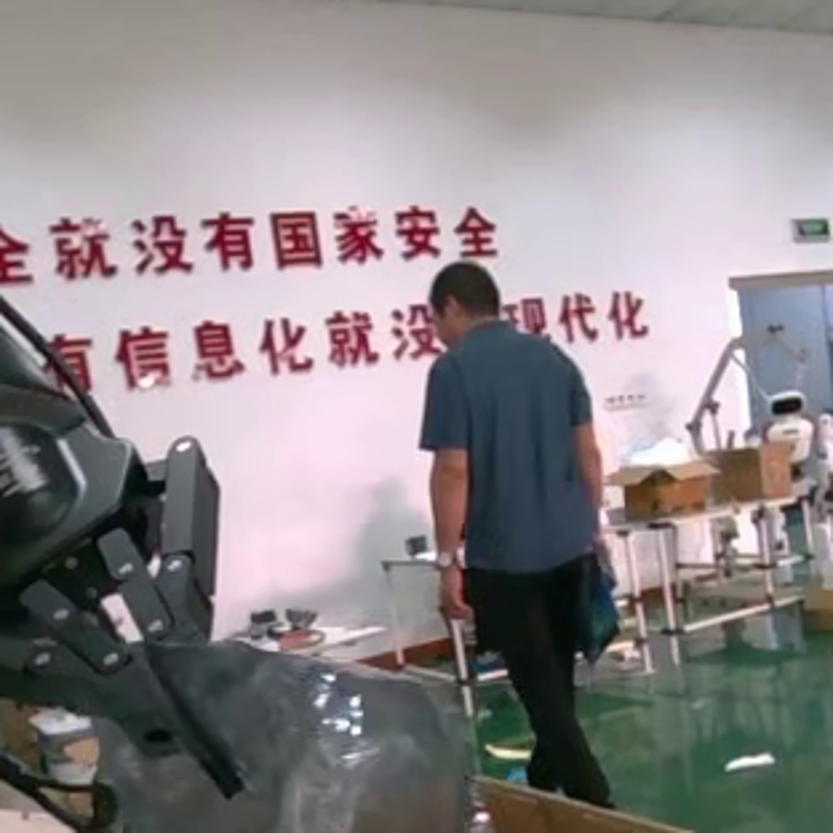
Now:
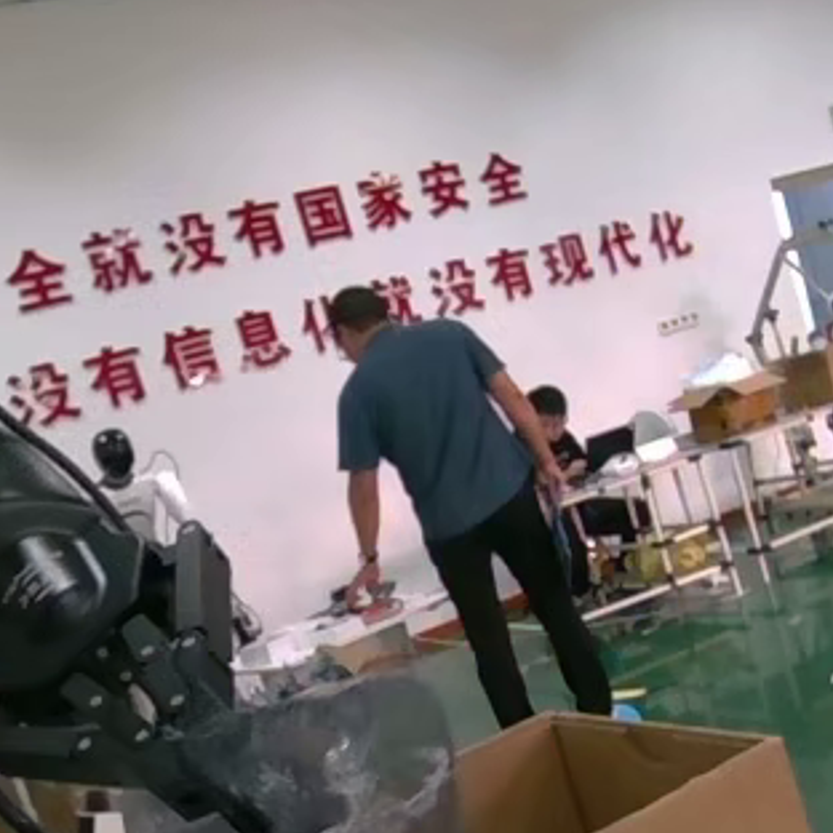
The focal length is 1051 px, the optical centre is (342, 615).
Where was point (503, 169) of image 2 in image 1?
[478, 224]
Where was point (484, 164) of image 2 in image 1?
[461, 216]
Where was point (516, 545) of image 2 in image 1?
moved
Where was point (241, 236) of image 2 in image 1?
[212, 246]
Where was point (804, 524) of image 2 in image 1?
[718, 612]
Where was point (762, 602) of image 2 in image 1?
[668, 682]
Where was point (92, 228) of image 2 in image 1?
[62, 213]
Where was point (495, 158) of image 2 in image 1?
[472, 213]
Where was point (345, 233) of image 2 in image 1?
[315, 261]
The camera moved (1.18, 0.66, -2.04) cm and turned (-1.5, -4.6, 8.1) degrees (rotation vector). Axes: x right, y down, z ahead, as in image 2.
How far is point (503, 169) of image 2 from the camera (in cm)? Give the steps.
In image 1: (478, 224)
Lens distortion: small
With the camera's turn undone = (478, 224) rotated by (1.5, 4.6, -8.1) degrees = (506, 166)
Parallax in x = 506 - 503 = 3 px, too small to triangulate
Estimated depth ≈ 544.2 cm
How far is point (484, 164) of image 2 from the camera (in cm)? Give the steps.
In image 1: (461, 216)
Lens distortion: small
With the camera's turn undone = (461, 216) rotated by (1.5, 4.6, -8.1) degrees = (488, 161)
Parallax in x = 488 - 484 = 4 px, too small to triangulate
Estimated depth ≈ 540.5 cm
